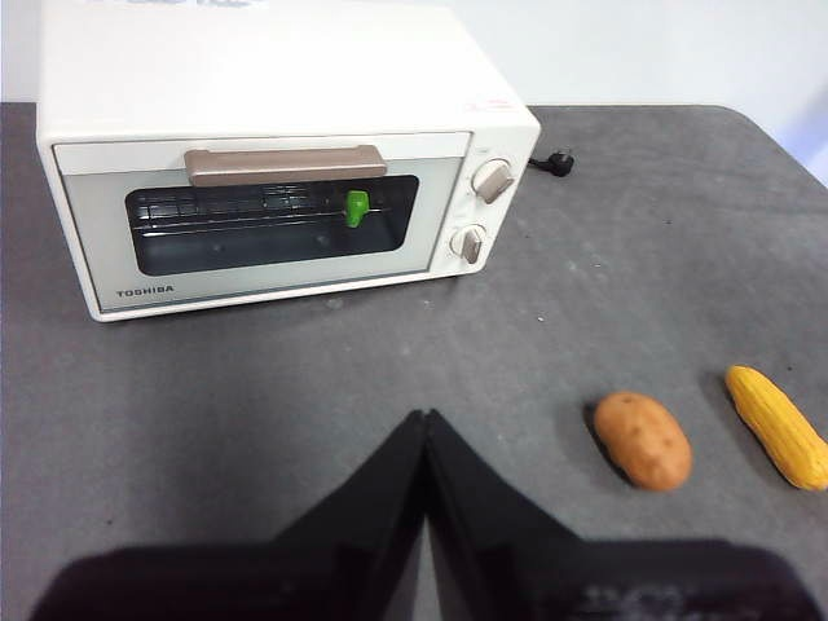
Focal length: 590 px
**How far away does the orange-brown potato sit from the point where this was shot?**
0.488 m.

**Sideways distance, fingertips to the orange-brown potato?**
0.182 m to the right.

